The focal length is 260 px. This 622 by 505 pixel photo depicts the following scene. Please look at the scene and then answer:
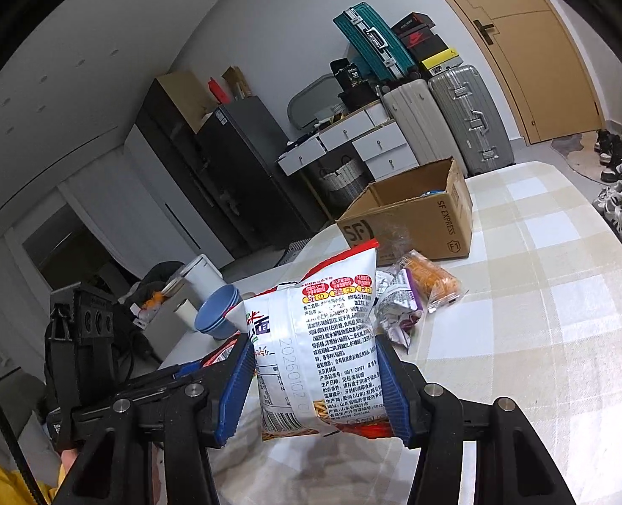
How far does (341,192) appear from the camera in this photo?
2.18 m

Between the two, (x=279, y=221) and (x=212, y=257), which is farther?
(x=212, y=257)

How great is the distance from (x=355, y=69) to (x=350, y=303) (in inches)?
82.84

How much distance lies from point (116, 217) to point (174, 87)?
1953 millimetres

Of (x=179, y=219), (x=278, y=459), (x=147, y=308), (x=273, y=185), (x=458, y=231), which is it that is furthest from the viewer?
(x=179, y=219)

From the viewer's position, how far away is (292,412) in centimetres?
9.6

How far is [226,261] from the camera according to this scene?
348.2 cm

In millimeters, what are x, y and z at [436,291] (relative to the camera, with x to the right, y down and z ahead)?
(164, 48, 310)

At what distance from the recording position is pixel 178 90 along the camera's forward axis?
224.7 centimetres

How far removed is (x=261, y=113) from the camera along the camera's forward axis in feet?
7.45

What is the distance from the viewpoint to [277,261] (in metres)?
2.54

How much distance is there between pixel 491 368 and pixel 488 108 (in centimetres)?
190.5

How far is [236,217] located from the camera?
113.84 inches

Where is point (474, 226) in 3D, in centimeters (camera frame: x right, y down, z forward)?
(29.4, -5.2, 40.0)

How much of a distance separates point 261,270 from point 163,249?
1.81 metres

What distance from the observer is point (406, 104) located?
1573 mm

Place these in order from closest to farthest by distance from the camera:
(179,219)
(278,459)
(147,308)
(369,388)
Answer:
1. (369,388)
2. (278,459)
3. (147,308)
4. (179,219)

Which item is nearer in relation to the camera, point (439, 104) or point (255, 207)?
point (439, 104)

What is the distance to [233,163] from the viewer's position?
2.34 m

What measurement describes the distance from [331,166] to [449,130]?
1.08 m

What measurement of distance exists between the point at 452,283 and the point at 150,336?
1374mm

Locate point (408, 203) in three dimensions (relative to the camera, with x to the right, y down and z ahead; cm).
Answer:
(14.5, -7.6, 36.6)

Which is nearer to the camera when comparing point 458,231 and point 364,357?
point 364,357
